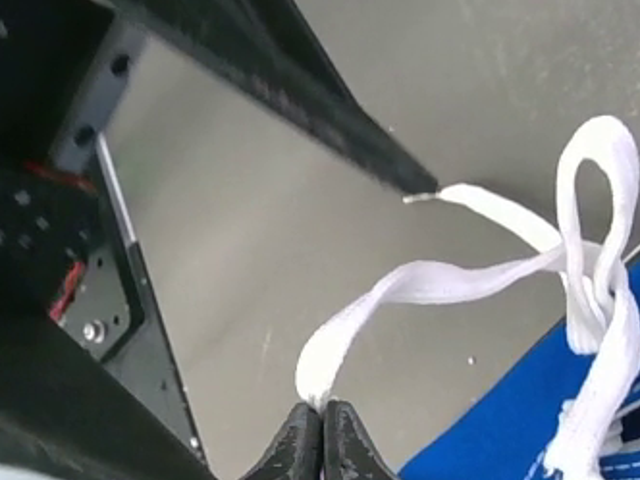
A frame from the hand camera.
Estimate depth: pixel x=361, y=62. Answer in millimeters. Maybe 327 mm.
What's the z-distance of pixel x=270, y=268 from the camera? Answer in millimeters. It's roughly 361 mm from the lens.
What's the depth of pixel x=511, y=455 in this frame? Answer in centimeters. That's 21.9 cm.
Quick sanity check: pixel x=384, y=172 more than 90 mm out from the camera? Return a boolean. True
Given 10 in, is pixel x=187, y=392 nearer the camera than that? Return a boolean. False
